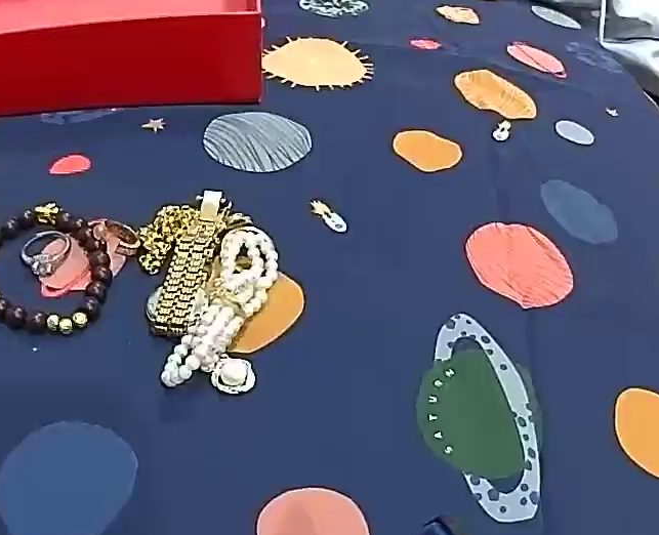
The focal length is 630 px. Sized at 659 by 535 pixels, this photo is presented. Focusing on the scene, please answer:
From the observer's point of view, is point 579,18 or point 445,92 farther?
point 579,18

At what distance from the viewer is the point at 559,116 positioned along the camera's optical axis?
359 millimetres

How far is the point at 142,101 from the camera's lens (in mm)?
309

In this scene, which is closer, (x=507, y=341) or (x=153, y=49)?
(x=507, y=341)

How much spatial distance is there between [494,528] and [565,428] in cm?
4.6

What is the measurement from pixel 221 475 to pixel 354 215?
127mm

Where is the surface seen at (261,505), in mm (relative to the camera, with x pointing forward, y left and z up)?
(164, 17, -64)

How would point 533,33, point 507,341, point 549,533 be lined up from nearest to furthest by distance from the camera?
point 549,533 < point 507,341 < point 533,33

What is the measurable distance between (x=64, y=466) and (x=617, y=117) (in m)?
0.374

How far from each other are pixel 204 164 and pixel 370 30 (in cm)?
20.3

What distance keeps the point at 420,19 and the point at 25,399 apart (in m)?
0.389

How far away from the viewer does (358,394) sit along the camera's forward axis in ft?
0.639

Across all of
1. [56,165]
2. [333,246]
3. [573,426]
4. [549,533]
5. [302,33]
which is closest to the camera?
[549,533]

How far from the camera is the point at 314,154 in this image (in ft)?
0.955

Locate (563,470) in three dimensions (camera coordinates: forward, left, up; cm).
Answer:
(18.2, -7.6, -5.9)

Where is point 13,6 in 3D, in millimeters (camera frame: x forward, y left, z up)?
(440, 239, 222)

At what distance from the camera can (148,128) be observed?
0.295 metres

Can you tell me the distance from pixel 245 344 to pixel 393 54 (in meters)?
0.254

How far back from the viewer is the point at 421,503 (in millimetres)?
169

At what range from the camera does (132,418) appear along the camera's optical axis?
0.179m

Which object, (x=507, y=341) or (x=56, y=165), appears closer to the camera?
(x=507, y=341)

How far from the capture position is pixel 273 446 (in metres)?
0.178

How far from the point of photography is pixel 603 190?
30.4cm
